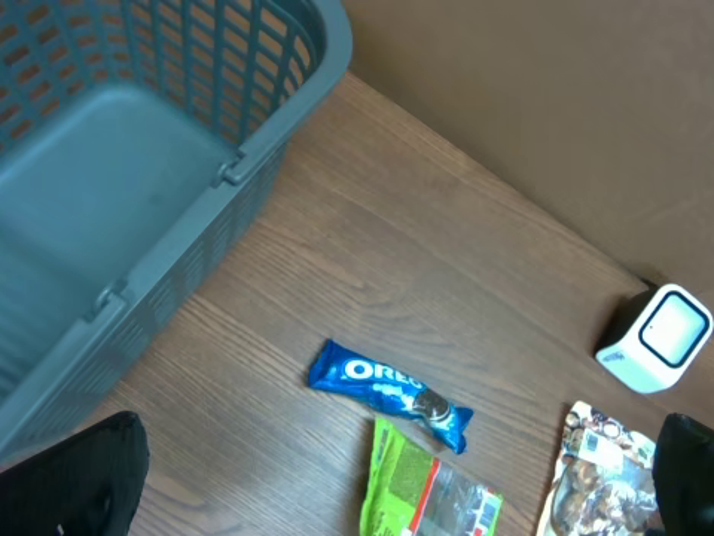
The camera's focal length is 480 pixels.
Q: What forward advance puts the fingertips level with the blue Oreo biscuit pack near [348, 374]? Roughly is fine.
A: 346 millimetres
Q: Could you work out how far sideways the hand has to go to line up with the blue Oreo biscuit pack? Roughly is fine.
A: left 51 millimetres
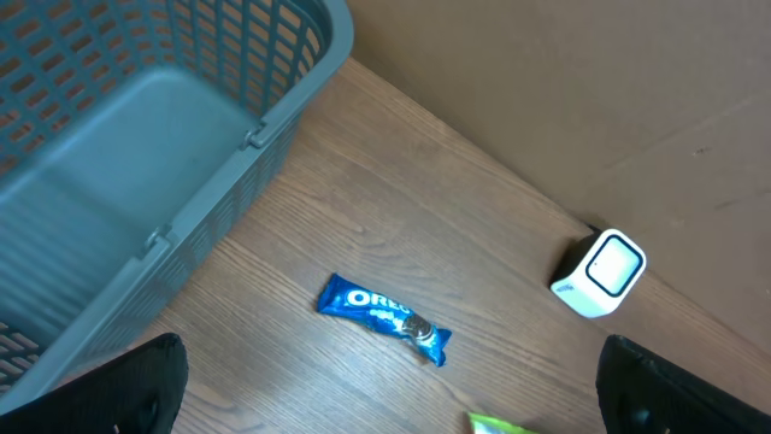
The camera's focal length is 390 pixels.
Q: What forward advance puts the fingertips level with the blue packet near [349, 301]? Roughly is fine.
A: 344 millimetres
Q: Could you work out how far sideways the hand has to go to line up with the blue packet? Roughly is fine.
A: left 50 millimetres
